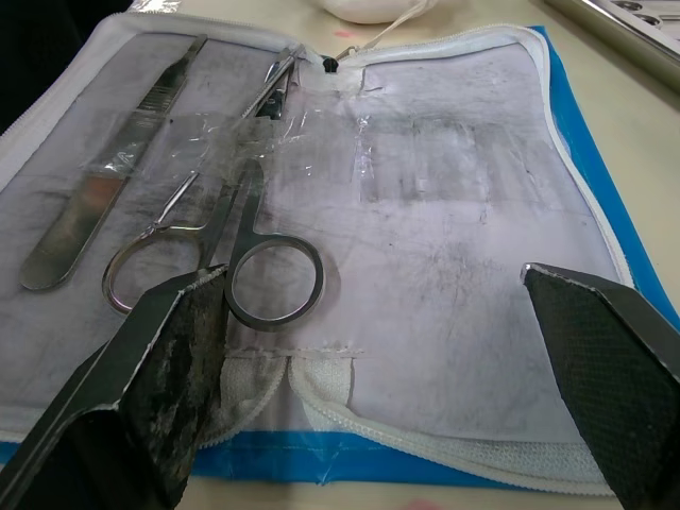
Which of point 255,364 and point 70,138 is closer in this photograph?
point 255,364

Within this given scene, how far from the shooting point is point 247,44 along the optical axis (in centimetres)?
17.0

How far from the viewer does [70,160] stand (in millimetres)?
126

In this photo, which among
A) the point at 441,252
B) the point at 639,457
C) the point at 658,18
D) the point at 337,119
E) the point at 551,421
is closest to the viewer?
the point at 639,457

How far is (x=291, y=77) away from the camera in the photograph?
159mm

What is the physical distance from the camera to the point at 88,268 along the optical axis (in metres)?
0.104

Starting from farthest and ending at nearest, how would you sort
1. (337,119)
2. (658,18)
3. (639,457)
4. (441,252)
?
(658,18)
(337,119)
(441,252)
(639,457)

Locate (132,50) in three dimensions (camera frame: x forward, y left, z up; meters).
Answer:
(0.169, 0.085, 0.083)

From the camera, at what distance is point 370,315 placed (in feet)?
0.332

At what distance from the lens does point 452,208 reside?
11.8 cm

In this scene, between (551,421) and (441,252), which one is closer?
(551,421)

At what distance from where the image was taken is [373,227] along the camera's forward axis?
11.6 cm

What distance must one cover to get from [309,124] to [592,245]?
0.308 ft

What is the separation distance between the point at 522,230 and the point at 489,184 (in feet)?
0.062

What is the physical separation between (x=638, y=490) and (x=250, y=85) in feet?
0.511

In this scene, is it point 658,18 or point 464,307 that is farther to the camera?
point 658,18

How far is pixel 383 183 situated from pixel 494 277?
0.042 m

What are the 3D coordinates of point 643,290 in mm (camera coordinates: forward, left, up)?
(107, -79, -10)

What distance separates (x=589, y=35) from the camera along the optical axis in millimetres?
226

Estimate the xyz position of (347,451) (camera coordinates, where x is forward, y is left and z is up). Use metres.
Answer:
(0.082, -0.002, -0.040)

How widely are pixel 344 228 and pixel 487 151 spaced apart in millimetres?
57

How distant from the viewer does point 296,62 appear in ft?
0.536

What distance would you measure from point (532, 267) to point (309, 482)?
65mm
